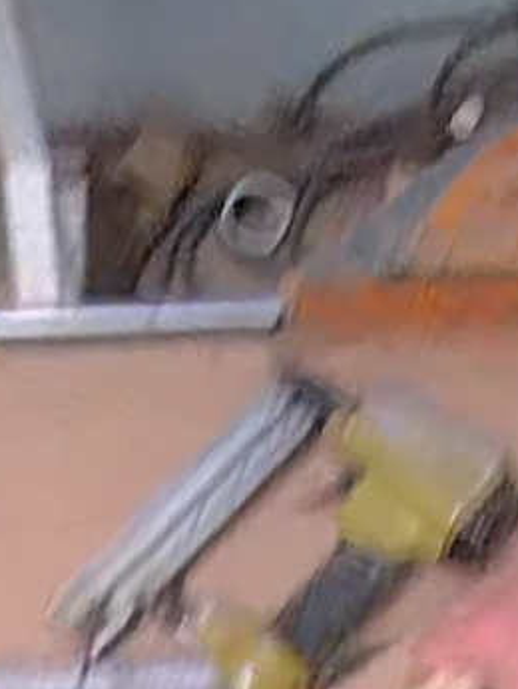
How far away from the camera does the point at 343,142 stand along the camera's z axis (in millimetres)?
1874

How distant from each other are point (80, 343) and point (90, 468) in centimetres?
8.5

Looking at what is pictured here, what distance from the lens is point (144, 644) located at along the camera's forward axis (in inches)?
28.60

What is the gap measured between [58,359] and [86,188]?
3.101 ft

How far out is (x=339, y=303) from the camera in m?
0.830

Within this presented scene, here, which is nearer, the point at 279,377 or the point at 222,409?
the point at 279,377

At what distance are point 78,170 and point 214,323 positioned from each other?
3.078ft

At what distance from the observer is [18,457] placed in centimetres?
81.1

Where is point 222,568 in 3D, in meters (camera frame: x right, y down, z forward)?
(-0.021, 0.129, 0.728)

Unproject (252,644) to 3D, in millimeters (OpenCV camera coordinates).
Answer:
(-4, 166, 699)

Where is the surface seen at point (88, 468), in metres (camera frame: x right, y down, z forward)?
(-0.110, 0.080, 0.815)

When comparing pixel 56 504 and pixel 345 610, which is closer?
pixel 345 610

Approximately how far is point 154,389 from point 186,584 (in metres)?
0.146

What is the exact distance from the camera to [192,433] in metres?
0.822

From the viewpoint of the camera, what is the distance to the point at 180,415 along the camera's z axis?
82.0cm

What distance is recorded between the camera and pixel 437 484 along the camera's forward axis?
2.381 ft

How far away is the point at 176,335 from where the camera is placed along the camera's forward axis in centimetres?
83.8

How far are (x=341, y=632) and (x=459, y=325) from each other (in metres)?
0.230

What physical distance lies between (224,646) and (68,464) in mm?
177

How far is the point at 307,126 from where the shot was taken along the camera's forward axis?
1851 mm
